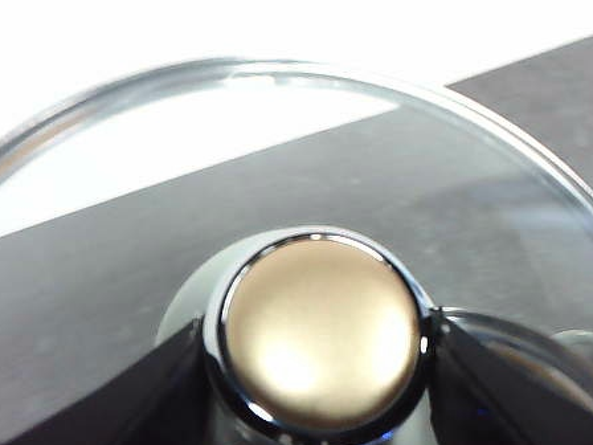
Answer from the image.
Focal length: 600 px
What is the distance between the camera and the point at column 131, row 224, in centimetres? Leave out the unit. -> 75.7
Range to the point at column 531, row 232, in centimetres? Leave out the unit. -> 67.5
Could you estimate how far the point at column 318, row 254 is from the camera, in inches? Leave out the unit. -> 4.5
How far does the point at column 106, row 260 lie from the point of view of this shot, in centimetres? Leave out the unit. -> 71.4
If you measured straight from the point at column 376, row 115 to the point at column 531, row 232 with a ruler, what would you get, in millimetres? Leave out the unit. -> 311
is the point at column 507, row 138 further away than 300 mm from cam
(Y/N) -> N
